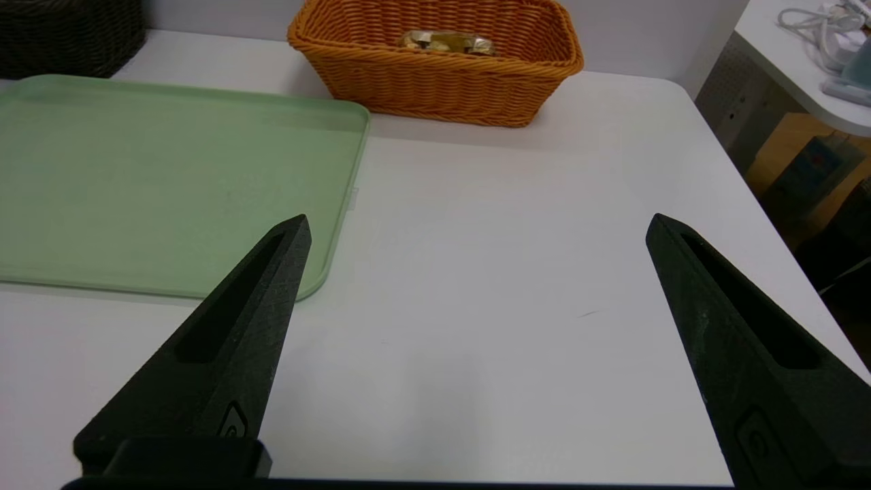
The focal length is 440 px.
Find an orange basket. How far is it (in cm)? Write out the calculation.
Location: (412, 82)
Edge pixels: (310, 63), (582, 63)
Apparent size = 582 − 310 = 272 px
Physical size ≈ 26.8 cm
Depth = focal length × physical size ÷ apparent size = 440 × 26.8 ÷ 272 = 43.4 cm
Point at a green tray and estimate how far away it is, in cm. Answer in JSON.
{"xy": [155, 172], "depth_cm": 39.9}
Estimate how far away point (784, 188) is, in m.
1.527
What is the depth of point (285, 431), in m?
0.258
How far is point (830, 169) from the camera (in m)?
1.373
